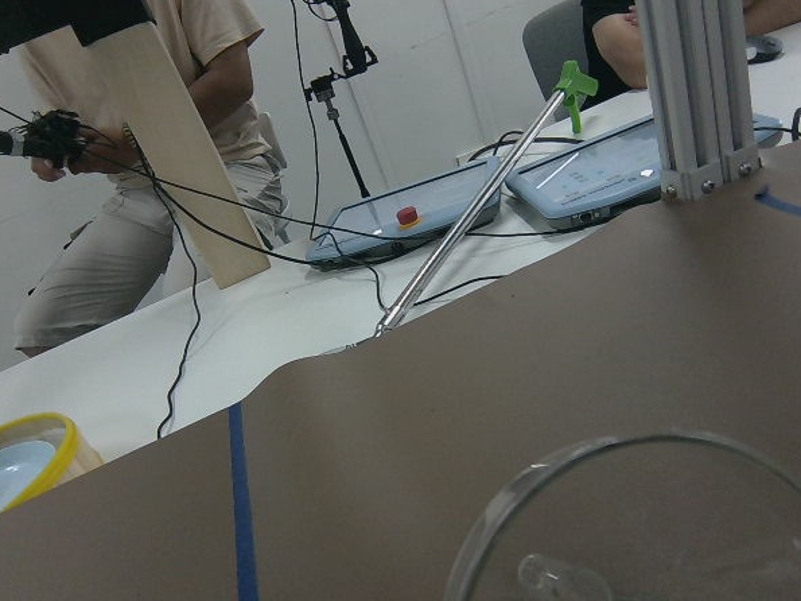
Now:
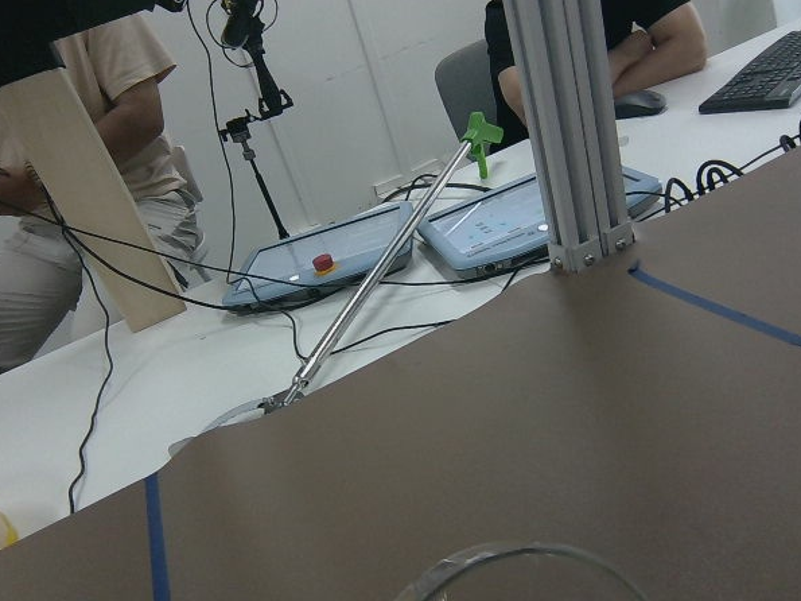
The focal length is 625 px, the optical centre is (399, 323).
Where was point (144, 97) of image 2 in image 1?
[234, 62]
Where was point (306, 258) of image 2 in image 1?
[389, 213]
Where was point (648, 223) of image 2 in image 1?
[775, 149]
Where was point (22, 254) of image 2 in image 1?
[117, 217]
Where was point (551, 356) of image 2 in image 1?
[665, 284]
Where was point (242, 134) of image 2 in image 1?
[327, 92]
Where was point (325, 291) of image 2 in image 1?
[409, 245]
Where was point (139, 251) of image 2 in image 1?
[226, 204]
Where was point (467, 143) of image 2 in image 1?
[560, 93]
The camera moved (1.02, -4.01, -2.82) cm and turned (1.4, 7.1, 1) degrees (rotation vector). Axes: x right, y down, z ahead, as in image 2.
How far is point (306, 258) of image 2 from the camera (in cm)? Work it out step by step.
Match in image 1: (389, 213)
Lens distortion: small
Without the rotation = (389, 213) rotated by (-1.4, -7.1, -1) degrees = (309, 229)
Shift in y = 229 - 258 = -29 px
Pixels from centre = 229 - 323 = -94 px
Depth = (focal length · move down - pixels from centre · move ahead) / shift = (625 · (-4.01) - (-94) · (-2.82)) / (-29) = (-2506.25 - 265.08) / (-29) = -2771.33 / (-29) = 95.6 cm
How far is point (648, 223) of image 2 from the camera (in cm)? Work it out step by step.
Match in image 1: (775, 149)
Lens distortion: small
Without the rotation = (775, 149) rotated by (-1.4, -7.1, -1) degrees = (672, 170)
Shift in y = 170 - 223 = -53 px
Pixels from centre = 170 - 323 = -153 px
Depth = (focal length · move down - pixels from centre · move ahead) / shift = (625 · (-4.01) - (-153) · (-2.82)) / (-53) = (-2506.25 - 431.46) / (-53) = -2937.71 / (-53) = 55.4 cm
